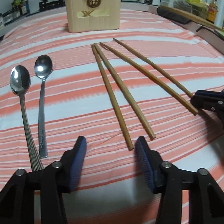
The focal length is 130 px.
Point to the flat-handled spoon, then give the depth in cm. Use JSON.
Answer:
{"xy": [42, 98], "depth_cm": 16.1}

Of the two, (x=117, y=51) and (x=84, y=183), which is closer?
(x=84, y=183)

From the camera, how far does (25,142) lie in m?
0.120

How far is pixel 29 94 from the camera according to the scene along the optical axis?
0.167m

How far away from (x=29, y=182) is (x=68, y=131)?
7.5 centimetres

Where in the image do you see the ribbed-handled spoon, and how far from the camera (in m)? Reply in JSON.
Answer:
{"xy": [22, 102], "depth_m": 0.155}

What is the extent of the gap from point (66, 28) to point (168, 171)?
0.476 meters

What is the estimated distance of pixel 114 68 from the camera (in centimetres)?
20.0

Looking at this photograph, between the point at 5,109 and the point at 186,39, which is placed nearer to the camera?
the point at 5,109

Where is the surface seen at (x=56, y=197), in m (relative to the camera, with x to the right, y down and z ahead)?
(-0.028, 0.043, 0.050)

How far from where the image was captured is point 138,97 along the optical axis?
0.162 meters

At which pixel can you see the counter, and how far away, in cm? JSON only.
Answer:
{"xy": [206, 52], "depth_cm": 27.8}

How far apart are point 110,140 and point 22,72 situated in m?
0.181

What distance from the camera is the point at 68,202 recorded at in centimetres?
8.7

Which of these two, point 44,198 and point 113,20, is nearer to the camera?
point 44,198

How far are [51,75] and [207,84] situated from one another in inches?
11.02

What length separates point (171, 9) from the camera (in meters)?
0.431

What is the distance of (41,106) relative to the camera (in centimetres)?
15.2

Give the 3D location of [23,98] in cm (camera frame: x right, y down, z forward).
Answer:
(-13.2, -1.8, 16.0)

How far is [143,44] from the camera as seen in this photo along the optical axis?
0.880 feet

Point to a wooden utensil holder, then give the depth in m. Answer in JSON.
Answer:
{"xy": [94, 11], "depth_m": 0.281}
